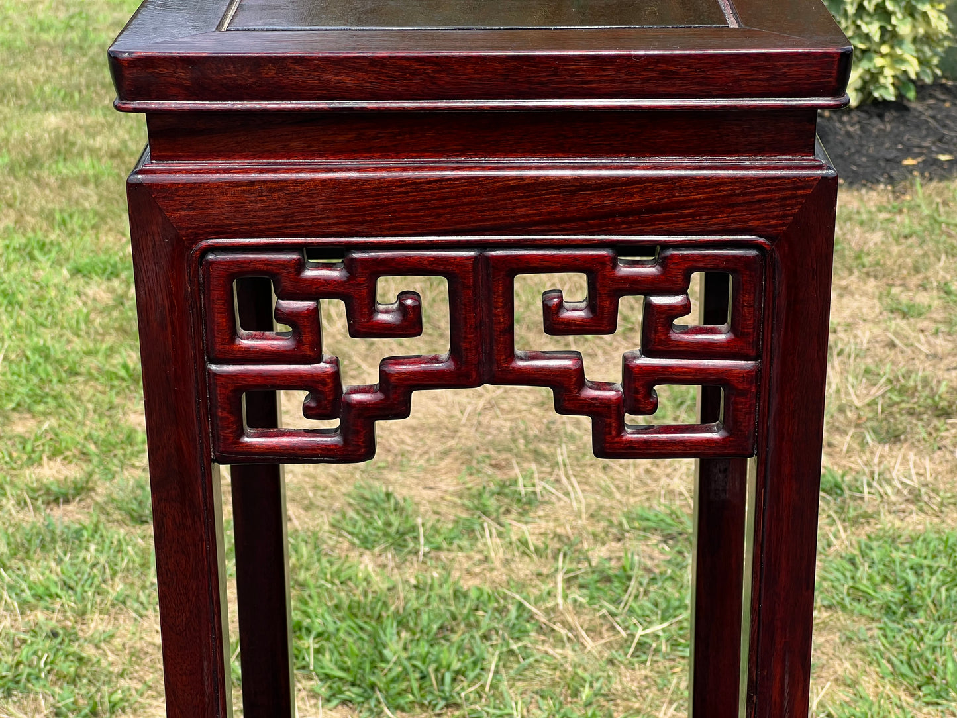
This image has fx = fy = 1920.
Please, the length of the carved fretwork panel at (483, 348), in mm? 228 millimeters
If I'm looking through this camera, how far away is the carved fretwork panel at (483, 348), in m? 0.796 meters
